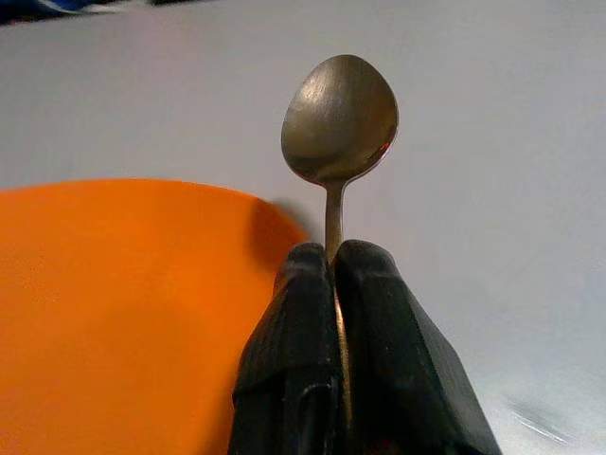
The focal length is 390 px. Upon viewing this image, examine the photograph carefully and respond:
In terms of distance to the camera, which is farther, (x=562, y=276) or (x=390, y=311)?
(x=562, y=276)

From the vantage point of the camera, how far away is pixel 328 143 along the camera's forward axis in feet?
0.415

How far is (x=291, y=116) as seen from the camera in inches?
5.23

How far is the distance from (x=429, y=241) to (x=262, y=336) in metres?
0.102

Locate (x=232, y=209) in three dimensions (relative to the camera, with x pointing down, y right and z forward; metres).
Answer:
(-0.007, -0.030, 0.160)

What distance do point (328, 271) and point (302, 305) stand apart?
0.63 inches

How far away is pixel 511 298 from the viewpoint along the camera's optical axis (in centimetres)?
13.1

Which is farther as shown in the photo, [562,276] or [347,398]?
[562,276]

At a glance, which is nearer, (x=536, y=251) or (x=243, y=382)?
(x=243, y=382)

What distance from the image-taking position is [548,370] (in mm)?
111

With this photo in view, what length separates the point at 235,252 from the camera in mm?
153

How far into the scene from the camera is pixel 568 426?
0.100 meters

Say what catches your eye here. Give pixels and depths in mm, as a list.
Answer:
- metal spoon [340, 118]: 126 mm

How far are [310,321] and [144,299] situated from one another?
107mm

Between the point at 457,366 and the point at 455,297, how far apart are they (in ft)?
0.241

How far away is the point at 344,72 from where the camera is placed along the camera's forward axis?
0.418ft

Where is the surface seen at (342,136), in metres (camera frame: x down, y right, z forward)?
(-0.029, 0.012, 0.125)

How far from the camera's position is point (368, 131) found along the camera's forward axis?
0.399 feet
